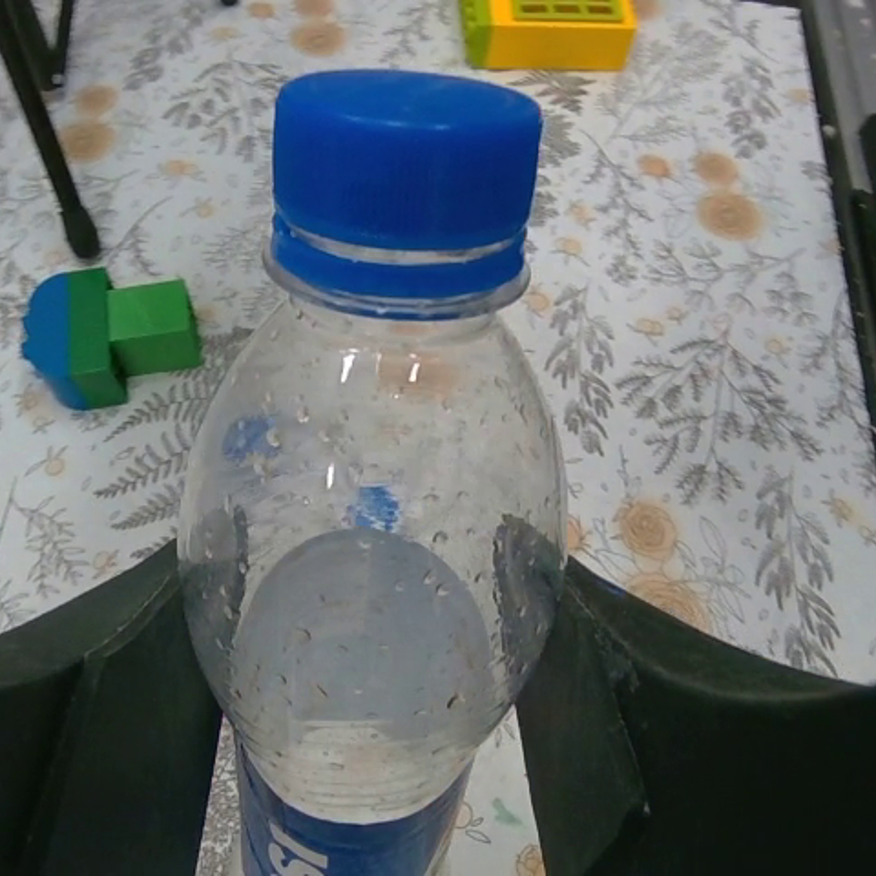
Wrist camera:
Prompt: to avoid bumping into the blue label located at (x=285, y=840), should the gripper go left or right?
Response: right

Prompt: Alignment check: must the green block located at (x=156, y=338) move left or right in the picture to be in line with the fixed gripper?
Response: right

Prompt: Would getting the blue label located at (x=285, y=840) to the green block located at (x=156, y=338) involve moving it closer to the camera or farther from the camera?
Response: farther

